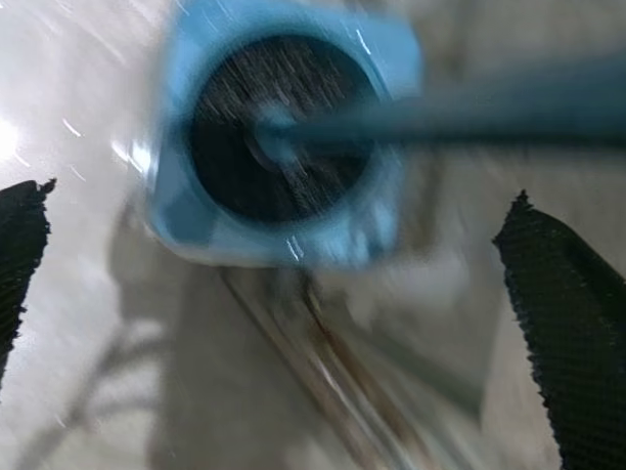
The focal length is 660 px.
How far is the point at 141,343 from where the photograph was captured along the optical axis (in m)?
0.41

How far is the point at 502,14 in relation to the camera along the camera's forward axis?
438 millimetres

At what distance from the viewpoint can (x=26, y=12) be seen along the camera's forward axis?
0.36 metres

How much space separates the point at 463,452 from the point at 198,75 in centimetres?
33.4

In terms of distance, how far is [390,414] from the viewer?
1.405 ft

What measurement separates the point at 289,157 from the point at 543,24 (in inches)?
10.65

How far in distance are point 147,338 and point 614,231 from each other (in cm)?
32.8

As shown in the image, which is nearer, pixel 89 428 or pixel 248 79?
pixel 248 79

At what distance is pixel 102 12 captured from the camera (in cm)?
38.0

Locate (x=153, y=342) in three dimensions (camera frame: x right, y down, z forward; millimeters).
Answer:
(-105, 70, 417)

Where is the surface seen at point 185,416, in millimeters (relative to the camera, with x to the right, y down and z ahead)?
(-87, 121, 432)

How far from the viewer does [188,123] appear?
0.788 feet

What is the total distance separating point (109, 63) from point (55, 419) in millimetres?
228

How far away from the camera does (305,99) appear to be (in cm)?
25.2

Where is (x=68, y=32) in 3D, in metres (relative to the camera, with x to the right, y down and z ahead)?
(-0.146, -0.121, 0.374)

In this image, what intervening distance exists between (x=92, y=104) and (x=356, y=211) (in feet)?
0.68

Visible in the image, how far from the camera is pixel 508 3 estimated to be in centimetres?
43.8

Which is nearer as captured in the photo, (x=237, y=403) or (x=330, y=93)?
(x=330, y=93)

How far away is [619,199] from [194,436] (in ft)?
1.09

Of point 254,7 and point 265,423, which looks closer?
point 254,7

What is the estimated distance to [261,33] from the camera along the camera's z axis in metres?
0.24
